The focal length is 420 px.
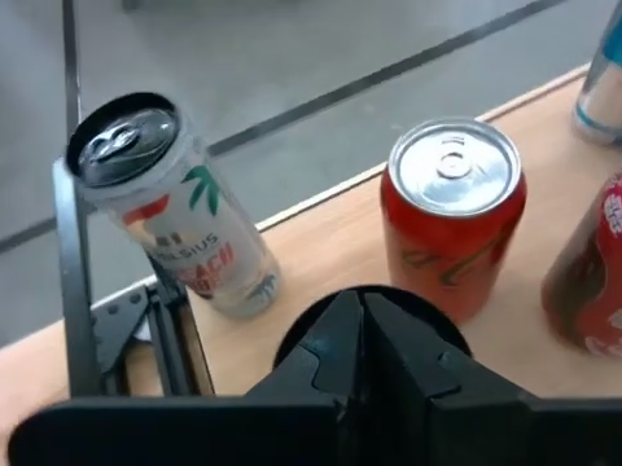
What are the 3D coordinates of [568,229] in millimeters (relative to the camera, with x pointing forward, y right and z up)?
(279, 175, 2)

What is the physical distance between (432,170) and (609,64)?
0.183m

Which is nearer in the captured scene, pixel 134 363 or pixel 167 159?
pixel 167 159

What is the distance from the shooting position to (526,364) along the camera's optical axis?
0.794ft

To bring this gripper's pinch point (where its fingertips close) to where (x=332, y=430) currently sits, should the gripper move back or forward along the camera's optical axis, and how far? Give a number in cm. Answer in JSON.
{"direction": "back", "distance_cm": 7.4}

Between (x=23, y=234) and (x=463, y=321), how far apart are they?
188.9 cm

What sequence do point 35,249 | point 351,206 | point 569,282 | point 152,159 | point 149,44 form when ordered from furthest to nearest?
point 149,44 > point 35,249 > point 351,206 > point 569,282 > point 152,159

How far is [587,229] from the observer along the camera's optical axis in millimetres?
184

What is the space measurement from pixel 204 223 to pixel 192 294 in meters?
0.127

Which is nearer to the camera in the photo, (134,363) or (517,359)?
(517,359)

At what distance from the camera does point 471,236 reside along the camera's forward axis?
0.557ft

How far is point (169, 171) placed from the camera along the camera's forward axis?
0.574ft

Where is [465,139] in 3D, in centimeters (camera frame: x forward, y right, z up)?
(18.3, 6.8, 4.1)

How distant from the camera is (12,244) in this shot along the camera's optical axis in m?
1.674

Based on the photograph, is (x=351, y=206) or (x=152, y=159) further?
(x=351, y=206)

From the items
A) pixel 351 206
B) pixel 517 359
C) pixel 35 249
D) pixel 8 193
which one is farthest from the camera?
pixel 8 193

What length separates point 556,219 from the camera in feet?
0.934

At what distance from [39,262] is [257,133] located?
3.137ft

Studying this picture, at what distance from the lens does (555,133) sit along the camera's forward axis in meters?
0.320

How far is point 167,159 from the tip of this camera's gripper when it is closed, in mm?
109

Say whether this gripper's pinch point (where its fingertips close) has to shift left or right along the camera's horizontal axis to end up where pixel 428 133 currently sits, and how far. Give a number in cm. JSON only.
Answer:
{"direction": "right", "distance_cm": 4.0}

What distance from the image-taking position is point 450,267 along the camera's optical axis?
0.189 m

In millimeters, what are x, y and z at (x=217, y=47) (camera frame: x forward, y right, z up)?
(2063, -458, 909)

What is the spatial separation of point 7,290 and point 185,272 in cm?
169.7

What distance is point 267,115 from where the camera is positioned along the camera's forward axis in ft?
5.685

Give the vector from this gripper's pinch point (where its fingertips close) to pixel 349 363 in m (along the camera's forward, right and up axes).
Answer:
(-0.041, -0.007, -0.001)

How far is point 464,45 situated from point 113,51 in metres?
1.784
